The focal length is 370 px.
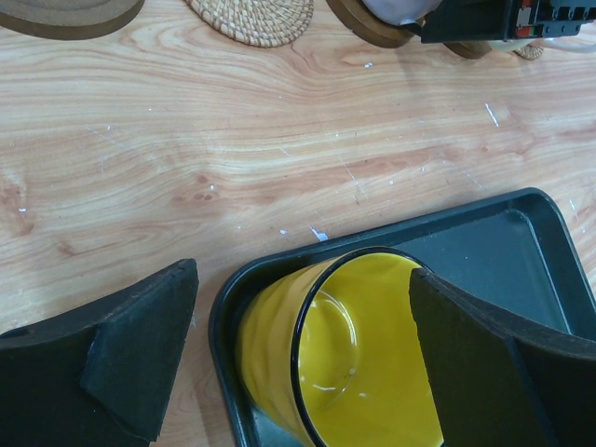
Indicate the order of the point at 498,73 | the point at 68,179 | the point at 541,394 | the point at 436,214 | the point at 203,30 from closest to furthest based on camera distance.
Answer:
the point at 541,394 → the point at 68,179 → the point at 203,30 → the point at 436,214 → the point at 498,73

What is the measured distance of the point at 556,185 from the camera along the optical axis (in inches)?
15.57

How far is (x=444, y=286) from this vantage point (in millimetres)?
116

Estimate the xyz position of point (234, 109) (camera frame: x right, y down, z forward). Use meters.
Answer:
(-0.045, -0.076, 0.234)

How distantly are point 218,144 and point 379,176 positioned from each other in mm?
124

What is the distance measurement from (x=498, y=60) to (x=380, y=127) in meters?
0.217

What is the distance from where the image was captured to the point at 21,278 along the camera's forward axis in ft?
0.535

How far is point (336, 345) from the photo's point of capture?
8.67 inches

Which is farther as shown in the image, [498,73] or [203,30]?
[498,73]

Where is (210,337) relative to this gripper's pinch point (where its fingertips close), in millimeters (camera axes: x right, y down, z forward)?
(-44, 35, 27)

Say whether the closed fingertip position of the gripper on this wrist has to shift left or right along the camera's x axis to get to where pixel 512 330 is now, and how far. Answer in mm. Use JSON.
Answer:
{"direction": "right", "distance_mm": 48}

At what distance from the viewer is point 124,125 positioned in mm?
200

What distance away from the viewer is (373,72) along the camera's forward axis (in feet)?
0.994

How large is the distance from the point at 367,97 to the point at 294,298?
20.7cm

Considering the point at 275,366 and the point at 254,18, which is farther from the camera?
the point at 254,18

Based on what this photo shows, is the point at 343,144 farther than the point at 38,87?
Yes

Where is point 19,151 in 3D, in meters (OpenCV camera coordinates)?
(-0.138, -0.037, 0.174)

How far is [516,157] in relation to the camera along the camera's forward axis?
14.66 inches

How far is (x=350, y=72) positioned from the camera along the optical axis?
0.290 m

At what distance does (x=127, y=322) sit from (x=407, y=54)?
330 mm

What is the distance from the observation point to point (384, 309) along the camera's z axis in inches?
7.75

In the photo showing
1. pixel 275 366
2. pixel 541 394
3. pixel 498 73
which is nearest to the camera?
pixel 541 394

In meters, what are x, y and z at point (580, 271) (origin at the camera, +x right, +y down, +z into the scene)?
(0.257, 0.041, 0.333)

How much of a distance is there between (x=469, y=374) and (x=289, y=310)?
6.8cm

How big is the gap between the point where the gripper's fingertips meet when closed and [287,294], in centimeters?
1.3

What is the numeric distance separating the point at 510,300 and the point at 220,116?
282 millimetres

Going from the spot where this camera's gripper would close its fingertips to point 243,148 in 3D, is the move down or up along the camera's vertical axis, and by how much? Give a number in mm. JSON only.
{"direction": "up", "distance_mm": 68}
